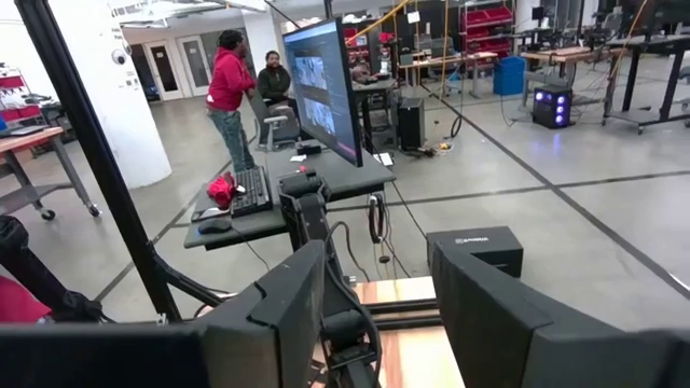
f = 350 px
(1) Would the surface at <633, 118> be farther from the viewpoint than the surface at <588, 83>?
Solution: no
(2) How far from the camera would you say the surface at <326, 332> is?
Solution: 0.51 m
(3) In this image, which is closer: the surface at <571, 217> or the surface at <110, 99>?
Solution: the surface at <571, 217>
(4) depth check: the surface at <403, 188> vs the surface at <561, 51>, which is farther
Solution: the surface at <561, 51>
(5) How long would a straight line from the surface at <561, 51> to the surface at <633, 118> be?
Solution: 1.26 m
